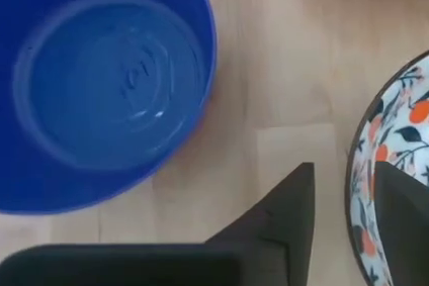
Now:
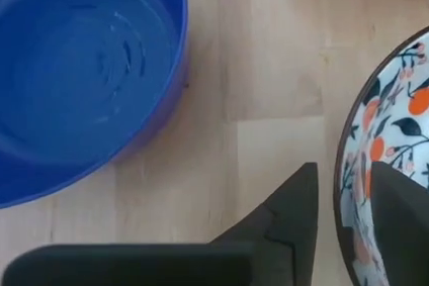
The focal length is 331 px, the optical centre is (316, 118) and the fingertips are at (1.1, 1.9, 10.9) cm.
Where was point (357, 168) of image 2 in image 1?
[364, 174]
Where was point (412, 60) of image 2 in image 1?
[411, 81]
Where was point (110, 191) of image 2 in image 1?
[147, 190]
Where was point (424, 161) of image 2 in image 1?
[424, 164]
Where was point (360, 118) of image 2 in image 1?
[366, 133]
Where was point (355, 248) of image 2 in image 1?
[363, 243]
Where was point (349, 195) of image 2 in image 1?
[358, 198]
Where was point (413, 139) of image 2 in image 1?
[413, 145]
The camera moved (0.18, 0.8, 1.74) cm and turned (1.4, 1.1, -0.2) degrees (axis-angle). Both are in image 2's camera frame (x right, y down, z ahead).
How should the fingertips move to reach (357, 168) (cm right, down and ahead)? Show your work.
Same point in image 1: (364, 174)
Lens distortion: small
With the camera's turn undone = (364, 174) rotated by (-1.4, -1.1, 0.2) degrees = (358, 182)
Shift in y = 182 - 168 = 14 px
Pixels from centre = 182 - 118 = 64 px
Depth = (focal length * move down - pixels from centre * move ahead) / shift = (331 * 0.8 - 64 * 1.74) / 14 = (264.8 - 111.36) / 14 = 153.44 / 14 = 11.0 cm
Right of the camera = (x - centre x) * depth / focal length = (357 - 316) * 11.0 / 331 = 1.4 cm
Down from the camera = (y - centre y) * depth / focal length = (168 - 118) * 11.0 / 331 = 1.7 cm
Offset = (right, down, depth) - fingertips = (1.4, 1.7, 11.0) - (1.1, 1.9, 10.9) = (0.3, -0.2, 0.1) cm
Between the fingers? yes
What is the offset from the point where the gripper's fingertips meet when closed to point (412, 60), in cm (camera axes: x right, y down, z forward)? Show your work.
Same point in image 1: (411, 81)
Lens distortion: small
With the camera's turn undone = (411, 81) rotated by (-1.4, -1.1, 0.2) degrees = (404, 90)
Shift in y = 90 - 60 = 30 px
Pixels from centre = 90 - 118 = -28 px
Depth = (focal length * move down - pixels from centre * move ahead) / shift = (331 * 0.8 - (-28) * 1.74) / 30 = (264.8 - (-48.72)) / 30 = 313.52 / 30 = 10.5 cm
Right of the camera = (x - centre x) * depth / focal length = (412 - 316) * 10.5 / 331 = 3.0 cm
Down from the camera = (y - centre y) * depth / focal length = (60 - 118) * 10.5 / 331 = -1.8 cm
Offset = (right, down, depth) - fingertips = (3.0, -1.8, 10.5) - (1.1, 1.9, 10.9) = (1.9, -3.7, -0.4) cm
Between the fingers? no
